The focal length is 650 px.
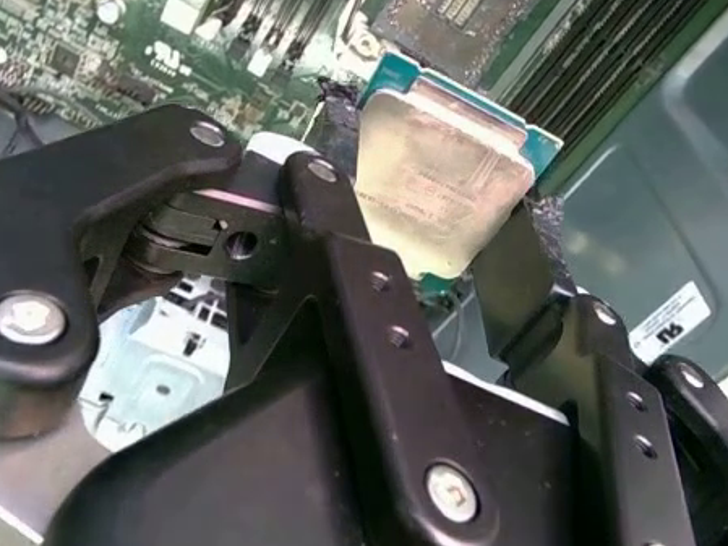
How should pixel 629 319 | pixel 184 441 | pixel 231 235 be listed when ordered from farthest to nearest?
1. pixel 629 319
2. pixel 231 235
3. pixel 184 441

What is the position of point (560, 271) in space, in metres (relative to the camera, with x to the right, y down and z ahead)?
(0.040, 0.000, 0.131)

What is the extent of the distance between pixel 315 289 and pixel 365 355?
0.057ft

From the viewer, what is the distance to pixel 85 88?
0.936ft

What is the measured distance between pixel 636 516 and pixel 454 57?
0.732ft

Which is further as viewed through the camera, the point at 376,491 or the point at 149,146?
the point at 149,146

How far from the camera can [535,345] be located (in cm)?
12.7

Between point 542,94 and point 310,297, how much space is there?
0.217 meters

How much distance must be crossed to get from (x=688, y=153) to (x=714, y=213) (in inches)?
1.38

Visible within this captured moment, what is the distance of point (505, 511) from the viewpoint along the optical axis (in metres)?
0.074

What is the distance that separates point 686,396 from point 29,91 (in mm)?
291

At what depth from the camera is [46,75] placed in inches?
11.13

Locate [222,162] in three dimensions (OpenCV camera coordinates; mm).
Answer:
(-22, -17, 100)

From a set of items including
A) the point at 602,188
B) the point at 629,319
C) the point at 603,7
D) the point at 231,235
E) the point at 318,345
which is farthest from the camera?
the point at 602,188

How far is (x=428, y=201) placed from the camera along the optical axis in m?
0.148

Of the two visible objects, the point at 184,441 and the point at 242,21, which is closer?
the point at 184,441

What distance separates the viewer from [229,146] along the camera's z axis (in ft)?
0.342

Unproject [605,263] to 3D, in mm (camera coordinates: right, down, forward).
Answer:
(95, -4, 251)

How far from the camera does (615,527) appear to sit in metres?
0.071

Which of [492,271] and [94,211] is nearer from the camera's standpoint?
[94,211]

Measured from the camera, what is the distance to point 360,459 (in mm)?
67

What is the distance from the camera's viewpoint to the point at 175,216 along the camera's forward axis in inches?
3.89
